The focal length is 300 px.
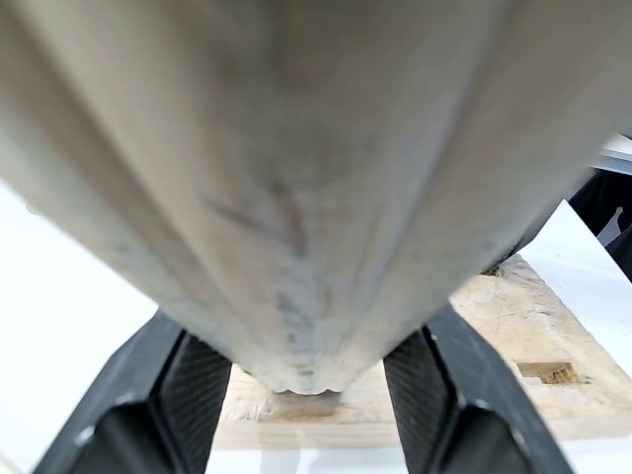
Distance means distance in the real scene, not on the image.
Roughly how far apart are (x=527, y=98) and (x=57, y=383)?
21.2cm

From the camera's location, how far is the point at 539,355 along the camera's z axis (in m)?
0.148

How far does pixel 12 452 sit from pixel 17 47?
18.0 cm

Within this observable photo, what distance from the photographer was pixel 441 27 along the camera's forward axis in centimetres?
2.6

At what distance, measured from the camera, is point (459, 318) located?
67 millimetres

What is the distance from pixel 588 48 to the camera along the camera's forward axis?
0.027 metres

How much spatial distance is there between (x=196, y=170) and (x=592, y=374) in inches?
7.94

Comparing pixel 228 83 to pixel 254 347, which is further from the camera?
pixel 254 347

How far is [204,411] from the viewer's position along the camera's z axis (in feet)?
0.226

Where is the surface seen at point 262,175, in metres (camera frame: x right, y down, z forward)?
(-0.006, -0.009, 0.034)

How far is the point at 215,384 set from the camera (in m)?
0.072

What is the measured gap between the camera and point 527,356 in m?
0.146

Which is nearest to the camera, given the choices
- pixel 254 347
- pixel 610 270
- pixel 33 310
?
pixel 254 347

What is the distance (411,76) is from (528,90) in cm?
1.2

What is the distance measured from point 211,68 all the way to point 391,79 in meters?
0.017

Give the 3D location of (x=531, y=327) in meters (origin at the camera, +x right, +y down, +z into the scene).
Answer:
(0.110, 0.038, 0.152)

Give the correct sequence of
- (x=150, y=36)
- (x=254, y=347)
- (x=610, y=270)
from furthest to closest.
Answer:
1. (x=610, y=270)
2. (x=254, y=347)
3. (x=150, y=36)

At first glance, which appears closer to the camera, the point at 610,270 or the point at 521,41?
the point at 521,41

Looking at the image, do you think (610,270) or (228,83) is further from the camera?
(610,270)

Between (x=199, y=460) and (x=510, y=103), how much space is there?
3.42 inches

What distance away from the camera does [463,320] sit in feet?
0.220

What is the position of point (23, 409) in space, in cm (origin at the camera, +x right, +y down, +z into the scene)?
(-14.0, 7.5, 14.0)

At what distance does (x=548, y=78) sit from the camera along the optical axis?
0.095 feet
